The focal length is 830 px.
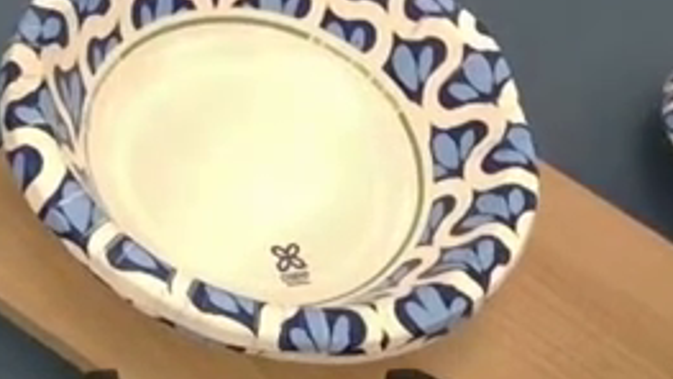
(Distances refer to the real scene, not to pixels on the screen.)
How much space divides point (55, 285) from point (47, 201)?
0.161 feet

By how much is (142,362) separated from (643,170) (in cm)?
31.3

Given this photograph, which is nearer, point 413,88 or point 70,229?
point 70,229

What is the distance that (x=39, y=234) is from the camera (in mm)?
286

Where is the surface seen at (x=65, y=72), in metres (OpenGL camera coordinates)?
(-0.097, 0.042, -0.288)

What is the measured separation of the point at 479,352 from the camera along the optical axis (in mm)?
325

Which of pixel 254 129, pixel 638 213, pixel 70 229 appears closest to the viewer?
pixel 70 229

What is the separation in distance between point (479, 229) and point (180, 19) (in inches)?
5.66

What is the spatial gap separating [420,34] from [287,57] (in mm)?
53

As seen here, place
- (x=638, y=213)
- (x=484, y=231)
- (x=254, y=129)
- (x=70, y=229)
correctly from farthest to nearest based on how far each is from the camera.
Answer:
(x=638, y=213)
(x=254, y=129)
(x=484, y=231)
(x=70, y=229)

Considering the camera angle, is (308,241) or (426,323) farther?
(308,241)

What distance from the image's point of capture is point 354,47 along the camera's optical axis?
0.351 meters

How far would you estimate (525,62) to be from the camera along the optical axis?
50.1 cm

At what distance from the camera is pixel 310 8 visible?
13.74 inches

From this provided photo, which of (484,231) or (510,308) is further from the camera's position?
(510,308)

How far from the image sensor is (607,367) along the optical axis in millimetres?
343

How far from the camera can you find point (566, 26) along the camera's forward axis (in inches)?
21.16

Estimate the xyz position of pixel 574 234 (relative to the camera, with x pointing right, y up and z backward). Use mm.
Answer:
(99, -20, -379)

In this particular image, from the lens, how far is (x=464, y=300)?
27.0 cm

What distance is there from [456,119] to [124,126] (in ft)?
0.417

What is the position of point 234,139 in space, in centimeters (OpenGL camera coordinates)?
(-4.2, 2.0, -33.7)

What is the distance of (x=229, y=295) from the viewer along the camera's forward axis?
242 millimetres

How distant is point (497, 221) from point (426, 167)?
0.047 meters
